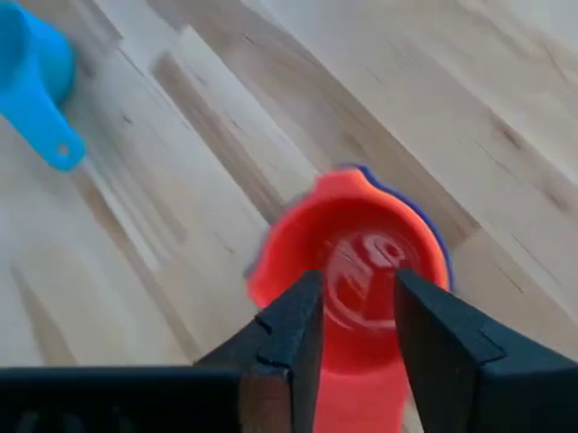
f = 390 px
| gripper tip distance to the red cup at (354, 233) | 3.0 inches |
| end effector lateral offset to the teal-blue cup at (19, 53) | left: 9.5 inches |
| measured depth of the teal-blue cup at (19, 53) | 11.4 inches |
